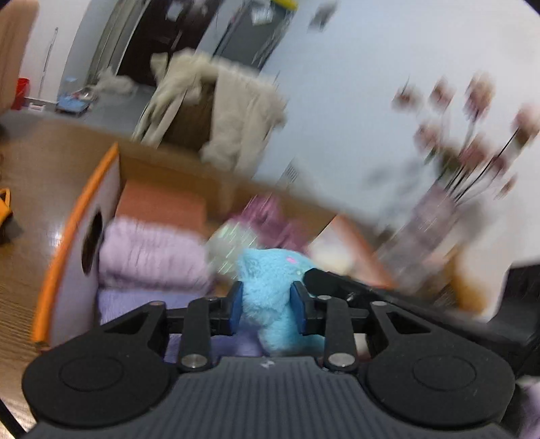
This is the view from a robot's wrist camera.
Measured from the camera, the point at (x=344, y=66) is 124.8cm away.
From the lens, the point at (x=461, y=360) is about 4.7cm away.
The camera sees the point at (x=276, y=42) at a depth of 225.5cm.
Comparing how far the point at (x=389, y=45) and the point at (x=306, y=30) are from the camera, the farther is the point at (x=306, y=30).
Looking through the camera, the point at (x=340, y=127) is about 119.6cm away.
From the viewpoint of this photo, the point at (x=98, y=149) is 32.4cm away.
